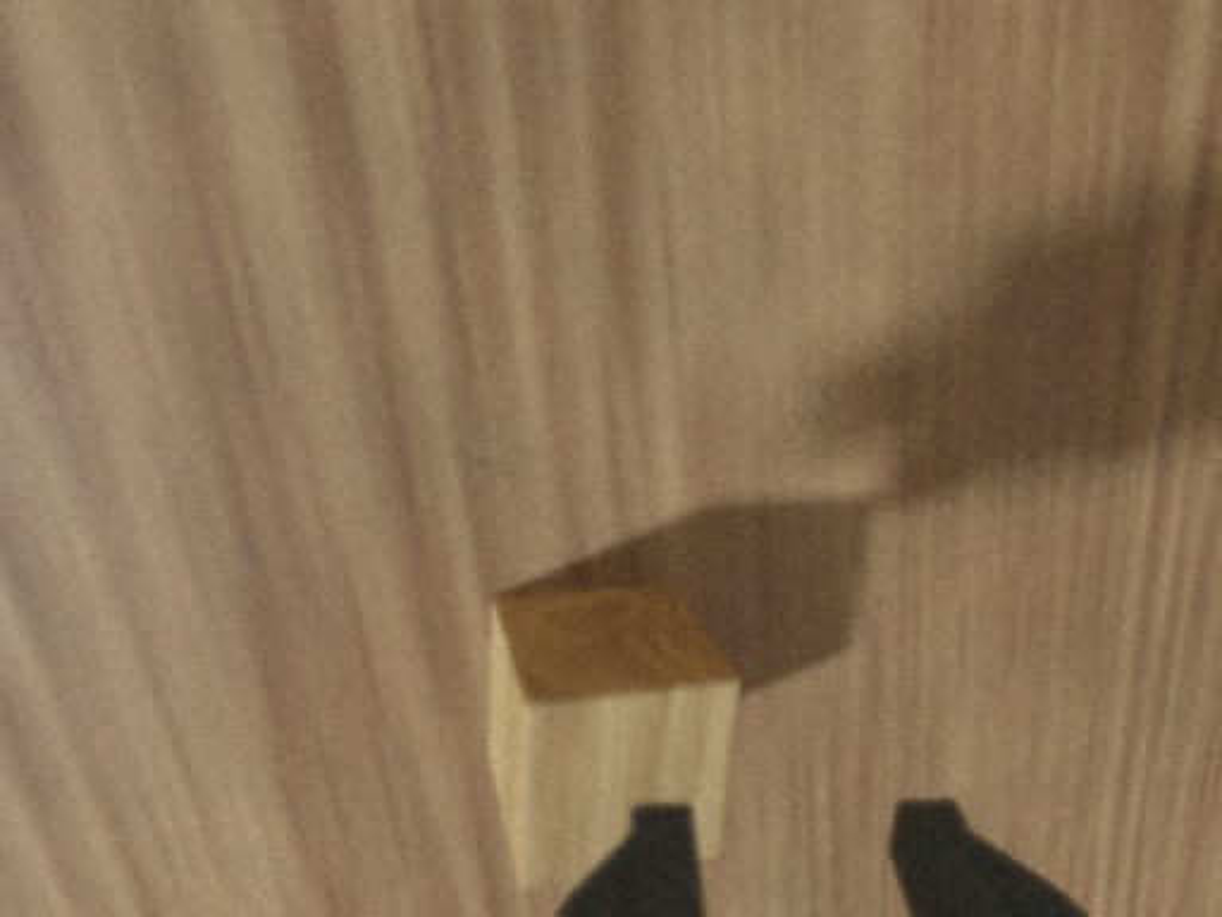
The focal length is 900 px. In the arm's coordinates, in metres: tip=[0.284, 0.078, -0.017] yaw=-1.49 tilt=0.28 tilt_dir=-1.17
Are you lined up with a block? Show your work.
Block: pixel (605, 722)
Spot straight below the gripper: (721, 719)
Offset right in the picture ≈ -0.014 m
Offset up in the picture ≈ 0.002 m
Picture right, in the arm's axes = (cos(yaw), sin(yaw)) = (cos(-1.49), sin(-1.49)) = (0.081, -0.997)
Picture up, in the arm's axes = (-sin(yaw), cos(yaw)) = (0.997, 0.081)
Move = offset right · picture right + offset up · picture up = -0.014 · (0.081, -0.997) + 0.002 · (0.997, 0.081) = (0.001, 0.014) m
Goal = tip + move = (0.284, 0.078) + (0.001, 0.014) = (0.285, 0.092) m
Length of the move = √(0.001² + 0.014²) = 0.014 m
Lined up (within 0.02 m)? 0.014 < 0.02, so yes
